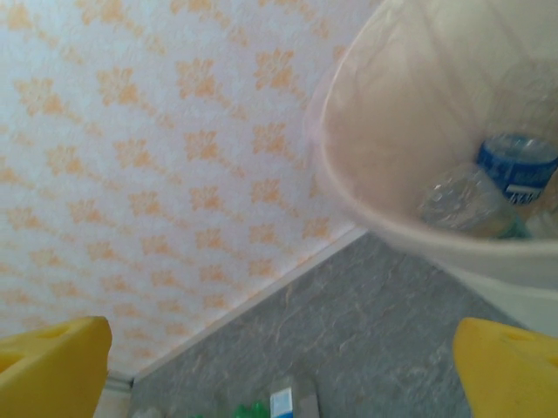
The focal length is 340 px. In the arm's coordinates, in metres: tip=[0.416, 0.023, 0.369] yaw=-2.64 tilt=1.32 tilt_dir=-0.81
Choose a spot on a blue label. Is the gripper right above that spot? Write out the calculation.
Blue label: pixel (521, 182)
Spot straight below the gripper: below the picture
Offset right in the picture ≈ 0.073 m
Offset up in the picture ≈ 0.186 m
Picture right, in the arm's axes = (cos(yaw), sin(yaw)) = (cos(-2.64), sin(-2.64)) = (-0.877, -0.481)
Picture up, in the arm's axes = (-sin(yaw), cos(yaw)) = (0.481, -0.877)
Move = offset right * picture right + offset up * picture up = 0.073 * (-0.877, -0.481) + 0.186 * (0.481, -0.877) = (0.025, -0.198) m
Target = tip + move = (0.416, 0.023) + (0.025, -0.198) = (0.441, -0.175) m
Distance to move = sqrt(0.025^2 + (-0.198)^2) = 0.200 m
Lined up (within 0.02 m)? 0.200 >= 0.02, so no
